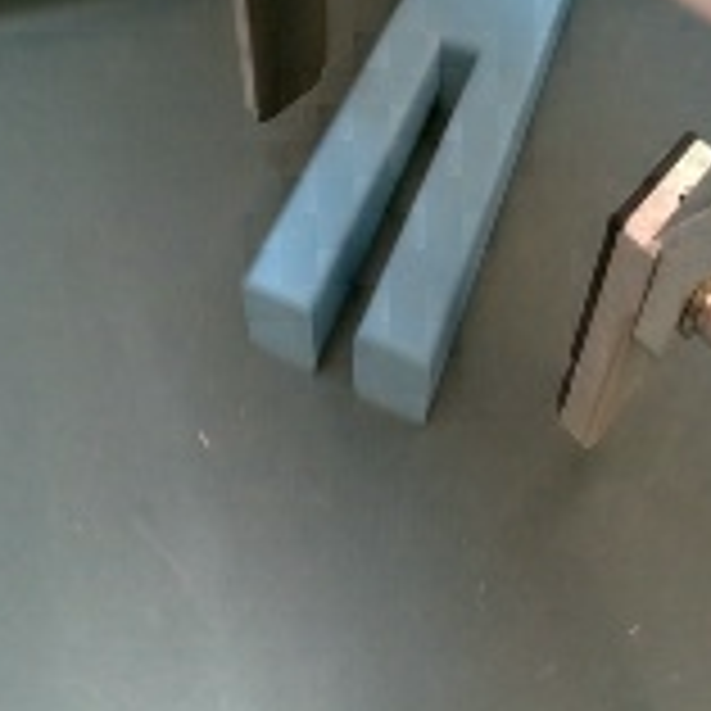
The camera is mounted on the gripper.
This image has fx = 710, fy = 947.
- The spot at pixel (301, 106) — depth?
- around 19.2 centimeters
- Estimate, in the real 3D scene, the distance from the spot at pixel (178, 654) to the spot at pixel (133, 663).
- around 0.8 centimeters
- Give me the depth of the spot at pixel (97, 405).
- around 14.7 centimeters
